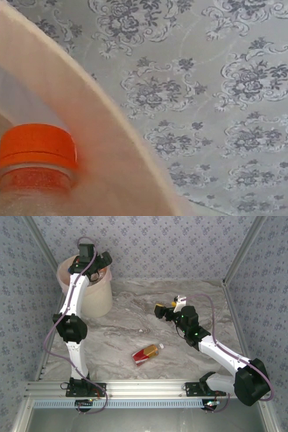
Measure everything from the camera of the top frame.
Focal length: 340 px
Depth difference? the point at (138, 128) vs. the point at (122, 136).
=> Approximately 10.3in.
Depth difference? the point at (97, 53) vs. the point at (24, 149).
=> Approximately 6.7in.
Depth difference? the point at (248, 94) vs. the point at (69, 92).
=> Approximately 7.4in.
